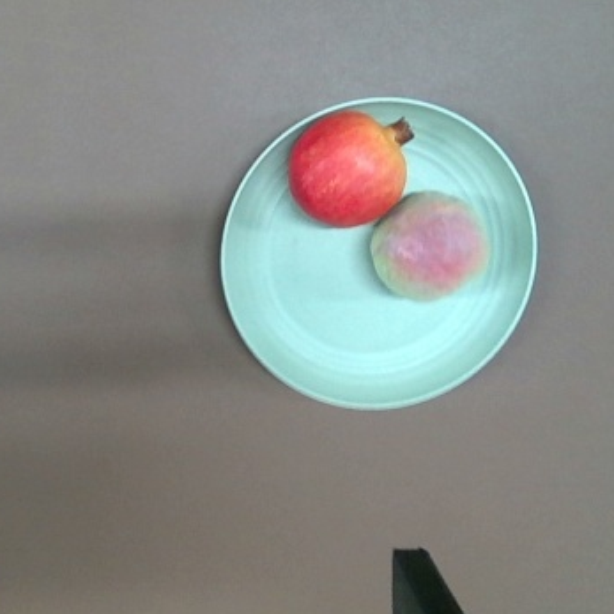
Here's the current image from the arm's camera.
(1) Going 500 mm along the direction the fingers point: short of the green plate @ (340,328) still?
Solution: no
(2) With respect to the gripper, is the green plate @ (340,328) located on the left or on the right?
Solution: right
